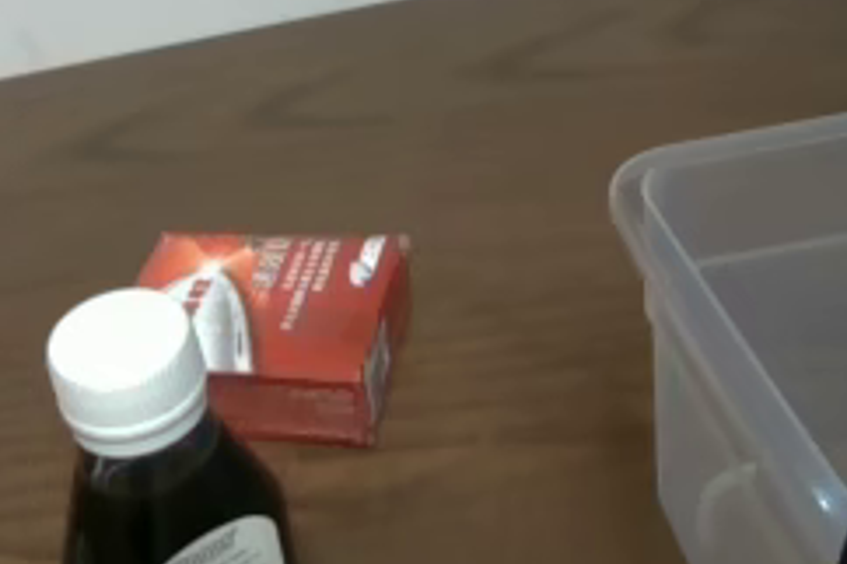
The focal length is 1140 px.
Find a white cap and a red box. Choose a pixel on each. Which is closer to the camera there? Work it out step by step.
White cap: pixel (124, 345), depth ≈ 22.1 cm
Red box: pixel (295, 299), depth ≈ 35.0 cm
Depths: 22.1 < 35.0
Closer to the camera: white cap
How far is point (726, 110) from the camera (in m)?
0.47
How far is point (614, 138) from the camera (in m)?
0.47
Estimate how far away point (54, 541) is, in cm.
32.8
